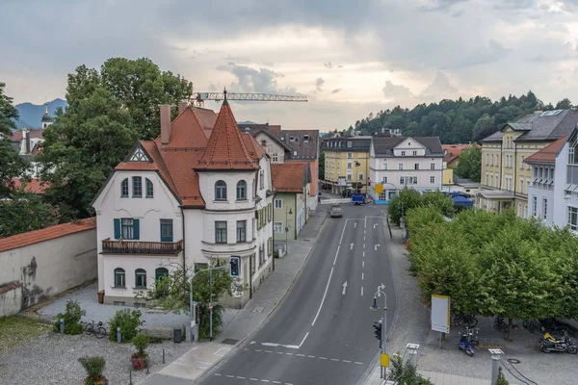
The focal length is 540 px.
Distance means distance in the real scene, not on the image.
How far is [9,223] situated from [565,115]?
59274 millimetres

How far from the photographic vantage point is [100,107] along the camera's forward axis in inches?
1987

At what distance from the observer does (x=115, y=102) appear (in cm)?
5134

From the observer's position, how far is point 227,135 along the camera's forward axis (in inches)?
1515

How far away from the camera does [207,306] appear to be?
32.5m

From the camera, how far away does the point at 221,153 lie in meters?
38.1

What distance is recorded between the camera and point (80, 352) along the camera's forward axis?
30031mm

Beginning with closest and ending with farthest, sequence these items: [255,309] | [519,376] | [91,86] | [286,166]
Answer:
1. [519,376]
2. [255,309]
3. [91,86]
4. [286,166]

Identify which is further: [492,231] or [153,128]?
[153,128]

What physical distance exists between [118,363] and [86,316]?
9030 mm

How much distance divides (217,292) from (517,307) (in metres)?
17.2

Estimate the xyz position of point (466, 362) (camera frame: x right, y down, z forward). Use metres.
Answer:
(9.55, 9.14, 29.00)

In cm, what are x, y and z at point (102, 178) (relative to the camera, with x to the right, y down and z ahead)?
(-1666, -125, 4822)

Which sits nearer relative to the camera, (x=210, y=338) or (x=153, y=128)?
(x=210, y=338)

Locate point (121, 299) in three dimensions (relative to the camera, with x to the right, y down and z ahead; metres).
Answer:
(-12.10, 7.78, 39.06)

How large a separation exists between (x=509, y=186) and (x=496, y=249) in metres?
44.9

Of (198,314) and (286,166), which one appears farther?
(286,166)

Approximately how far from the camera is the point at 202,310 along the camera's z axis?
3284 centimetres

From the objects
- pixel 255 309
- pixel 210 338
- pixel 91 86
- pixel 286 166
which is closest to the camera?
pixel 210 338

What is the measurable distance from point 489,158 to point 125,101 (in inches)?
2050

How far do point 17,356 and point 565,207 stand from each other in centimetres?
3992

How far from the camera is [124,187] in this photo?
39250mm

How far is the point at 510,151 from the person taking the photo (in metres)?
72.0
